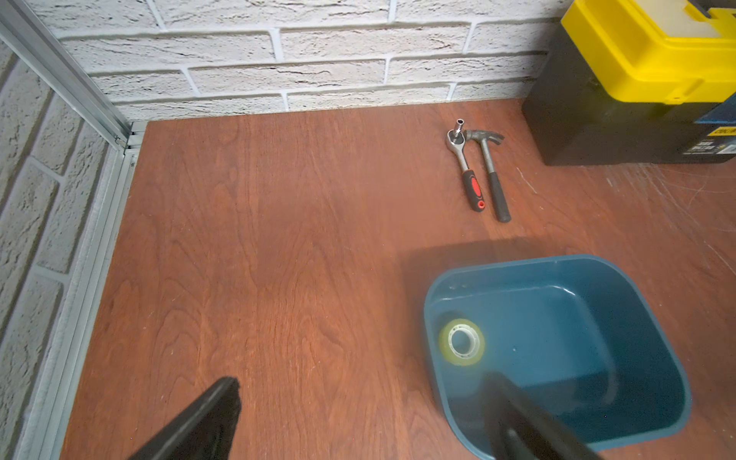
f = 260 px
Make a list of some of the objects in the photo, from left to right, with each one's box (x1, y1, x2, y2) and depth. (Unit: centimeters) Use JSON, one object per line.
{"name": "blue plastic bin", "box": [424, 255, 691, 459], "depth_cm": 32.2}
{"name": "yellow tape roll", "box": [439, 319, 485, 366], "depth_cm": 29.9}
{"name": "ratchet wrench", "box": [445, 119, 486, 212], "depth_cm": 44.3}
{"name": "hammer", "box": [465, 130, 511, 223], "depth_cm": 38.6}

